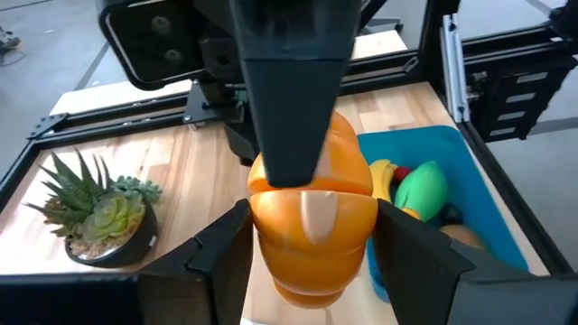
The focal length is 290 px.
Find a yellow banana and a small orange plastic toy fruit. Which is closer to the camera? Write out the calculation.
Yellow banana: pixel (382, 168), depth ≈ 36.6 cm
Small orange plastic toy fruit: pixel (313, 218), depth ≈ 8.5 cm
Comparison: 8.5 < 36.6
Closer: small orange plastic toy fruit
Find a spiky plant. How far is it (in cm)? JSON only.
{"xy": [79, 190], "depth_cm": 33.3}
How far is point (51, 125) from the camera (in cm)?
56.5
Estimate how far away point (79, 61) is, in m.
2.762
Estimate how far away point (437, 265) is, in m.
0.067
